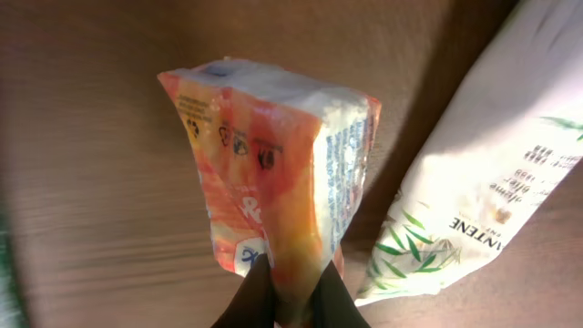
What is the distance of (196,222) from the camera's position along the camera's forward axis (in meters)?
0.166

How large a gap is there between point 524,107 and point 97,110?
7.56 inches

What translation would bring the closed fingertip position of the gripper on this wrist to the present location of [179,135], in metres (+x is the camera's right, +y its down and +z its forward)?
(-0.053, -0.048, 0.050)

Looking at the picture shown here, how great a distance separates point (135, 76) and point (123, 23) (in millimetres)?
22

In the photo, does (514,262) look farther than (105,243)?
Yes

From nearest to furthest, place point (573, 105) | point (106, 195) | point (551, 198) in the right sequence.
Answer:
point (573, 105)
point (106, 195)
point (551, 198)

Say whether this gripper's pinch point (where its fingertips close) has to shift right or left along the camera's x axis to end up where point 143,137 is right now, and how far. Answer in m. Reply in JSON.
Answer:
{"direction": "left", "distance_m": 0.071}

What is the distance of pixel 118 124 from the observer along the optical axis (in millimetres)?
140

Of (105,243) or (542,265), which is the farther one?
(542,265)

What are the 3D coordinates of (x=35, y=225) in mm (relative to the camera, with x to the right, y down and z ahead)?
(-138, 34, 159)

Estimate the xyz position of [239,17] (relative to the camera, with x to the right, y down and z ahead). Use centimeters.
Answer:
(-2.1, -6.2, 12.5)

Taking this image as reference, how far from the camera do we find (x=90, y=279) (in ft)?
0.581

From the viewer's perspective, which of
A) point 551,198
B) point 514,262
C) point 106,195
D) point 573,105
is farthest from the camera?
point 514,262

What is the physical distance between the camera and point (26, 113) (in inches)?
5.29

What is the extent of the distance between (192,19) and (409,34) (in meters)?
0.096

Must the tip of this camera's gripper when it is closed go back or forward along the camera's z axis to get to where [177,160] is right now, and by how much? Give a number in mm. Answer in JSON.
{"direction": "forward", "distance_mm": 55}

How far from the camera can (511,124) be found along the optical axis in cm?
13.1

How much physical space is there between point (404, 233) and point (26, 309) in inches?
9.14

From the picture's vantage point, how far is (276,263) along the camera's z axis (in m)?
0.074

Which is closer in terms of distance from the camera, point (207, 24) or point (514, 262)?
point (207, 24)

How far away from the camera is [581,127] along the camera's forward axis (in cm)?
12.4

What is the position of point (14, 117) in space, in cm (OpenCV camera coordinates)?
(-12.6, -2.1, 13.5)

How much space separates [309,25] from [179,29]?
56 millimetres

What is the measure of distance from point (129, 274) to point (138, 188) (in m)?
0.062

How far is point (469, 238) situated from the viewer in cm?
15.8

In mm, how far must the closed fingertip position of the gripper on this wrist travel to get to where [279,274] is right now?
22

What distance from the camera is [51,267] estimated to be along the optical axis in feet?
0.561
